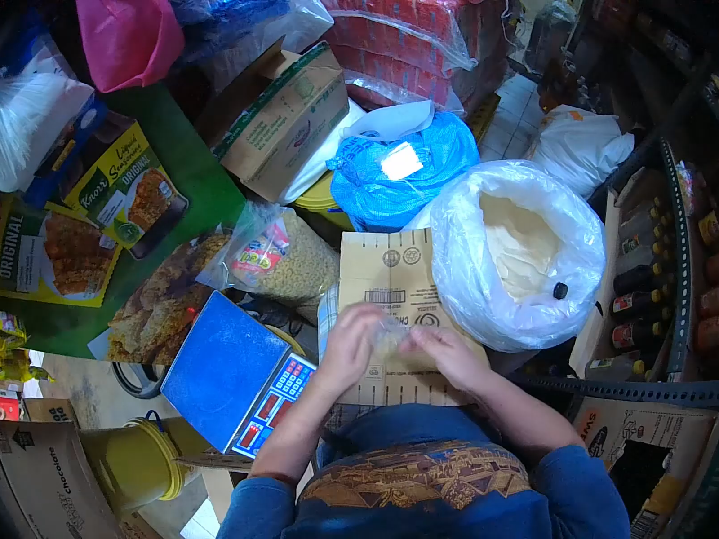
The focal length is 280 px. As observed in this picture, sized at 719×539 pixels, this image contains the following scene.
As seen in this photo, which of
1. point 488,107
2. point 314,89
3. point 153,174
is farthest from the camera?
point 488,107

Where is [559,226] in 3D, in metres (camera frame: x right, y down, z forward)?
(0.384, -0.085, 0.424)

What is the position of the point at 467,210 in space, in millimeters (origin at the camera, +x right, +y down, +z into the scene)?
(181, -98, 430)

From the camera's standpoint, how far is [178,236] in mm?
426

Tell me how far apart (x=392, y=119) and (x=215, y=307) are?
576mm

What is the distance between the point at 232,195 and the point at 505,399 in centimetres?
58.6

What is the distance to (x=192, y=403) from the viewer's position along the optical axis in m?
0.483

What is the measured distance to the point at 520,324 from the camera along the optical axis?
1.249ft

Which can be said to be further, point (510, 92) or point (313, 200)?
point (510, 92)

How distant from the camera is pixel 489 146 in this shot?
1.148 meters

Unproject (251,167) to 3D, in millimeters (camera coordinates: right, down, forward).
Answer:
(-213, -205, 494)

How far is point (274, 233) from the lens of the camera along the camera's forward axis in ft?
2.034

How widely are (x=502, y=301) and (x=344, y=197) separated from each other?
0.365 metres

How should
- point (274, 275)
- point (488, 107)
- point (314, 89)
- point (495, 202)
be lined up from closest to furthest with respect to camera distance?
1. point (314, 89)
2. point (495, 202)
3. point (274, 275)
4. point (488, 107)

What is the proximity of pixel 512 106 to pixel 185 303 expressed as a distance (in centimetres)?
185.9

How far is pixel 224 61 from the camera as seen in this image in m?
0.424

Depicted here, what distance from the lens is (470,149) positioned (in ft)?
1.877

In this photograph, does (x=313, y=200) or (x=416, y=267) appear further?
(x=313, y=200)

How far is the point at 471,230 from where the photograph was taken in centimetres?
42.6

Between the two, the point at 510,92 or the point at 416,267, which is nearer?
the point at 416,267

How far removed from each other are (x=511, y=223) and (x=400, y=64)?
0.455m

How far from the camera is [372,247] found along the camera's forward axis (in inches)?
21.38

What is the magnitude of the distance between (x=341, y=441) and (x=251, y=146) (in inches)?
21.47
